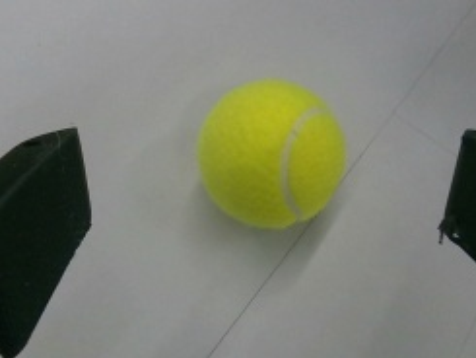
the bright yellow-green felt tennis ball measured width	62 millimeters
the bright yellow-green felt tennis ball depth from viewpoint	164 millimeters
